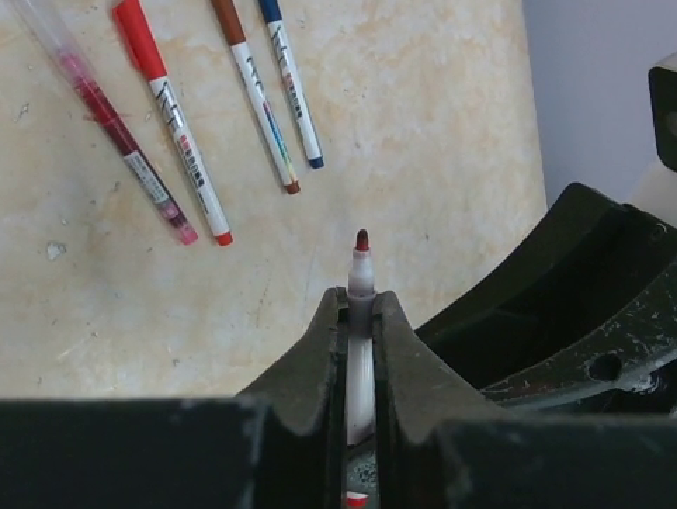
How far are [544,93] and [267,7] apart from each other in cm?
48.3

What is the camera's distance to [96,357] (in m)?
0.280

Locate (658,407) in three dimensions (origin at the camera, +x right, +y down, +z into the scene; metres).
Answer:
(0.090, 0.043, 0.151)

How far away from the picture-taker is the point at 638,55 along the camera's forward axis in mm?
624

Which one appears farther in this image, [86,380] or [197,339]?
[197,339]

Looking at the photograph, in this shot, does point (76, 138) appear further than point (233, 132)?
No

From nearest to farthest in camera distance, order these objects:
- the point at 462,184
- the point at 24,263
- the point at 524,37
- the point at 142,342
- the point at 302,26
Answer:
the point at 24,263 < the point at 142,342 < the point at 302,26 < the point at 462,184 < the point at 524,37

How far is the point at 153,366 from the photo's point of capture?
11.92 inches

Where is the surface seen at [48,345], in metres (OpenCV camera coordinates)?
(-0.136, 0.042, 0.263)

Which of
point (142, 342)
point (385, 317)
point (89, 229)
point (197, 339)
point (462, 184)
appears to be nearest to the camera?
point (385, 317)

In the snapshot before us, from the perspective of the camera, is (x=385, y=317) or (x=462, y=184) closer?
(x=385, y=317)

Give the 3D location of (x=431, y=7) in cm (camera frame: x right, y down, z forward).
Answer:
(8.7, -23.0, 49.9)

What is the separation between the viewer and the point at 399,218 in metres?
0.466

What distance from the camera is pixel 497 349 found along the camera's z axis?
0.188m

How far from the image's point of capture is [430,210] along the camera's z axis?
0.499 meters

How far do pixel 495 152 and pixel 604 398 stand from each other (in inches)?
18.83

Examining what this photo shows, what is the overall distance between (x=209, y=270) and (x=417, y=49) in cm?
28.7

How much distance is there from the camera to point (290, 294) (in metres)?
0.375

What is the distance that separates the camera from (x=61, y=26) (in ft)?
0.856

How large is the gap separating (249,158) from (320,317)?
0.242 meters

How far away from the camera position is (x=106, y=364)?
0.284 m

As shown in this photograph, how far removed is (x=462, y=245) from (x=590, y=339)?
1.293 ft

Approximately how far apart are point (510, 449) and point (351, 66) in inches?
16.34
